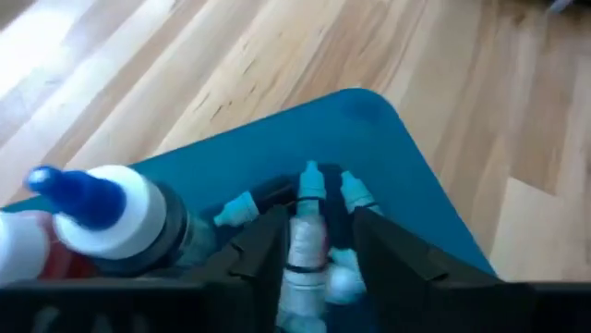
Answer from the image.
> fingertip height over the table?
The drop is 7.8 centimeters.
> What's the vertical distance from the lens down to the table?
It's 18.7 centimeters up.
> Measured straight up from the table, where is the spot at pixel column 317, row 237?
It's 2.5 centimeters up.
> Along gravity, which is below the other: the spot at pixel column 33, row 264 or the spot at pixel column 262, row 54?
It's the spot at pixel column 262, row 54.
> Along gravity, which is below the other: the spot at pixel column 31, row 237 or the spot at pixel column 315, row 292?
It's the spot at pixel column 315, row 292.
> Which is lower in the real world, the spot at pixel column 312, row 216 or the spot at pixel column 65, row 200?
It's the spot at pixel column 312, row 216.
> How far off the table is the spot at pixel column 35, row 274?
It's 9.0 centimeters up.
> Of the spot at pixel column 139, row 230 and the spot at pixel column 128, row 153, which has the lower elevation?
The spot at pixel column 128, row 153 is lower.
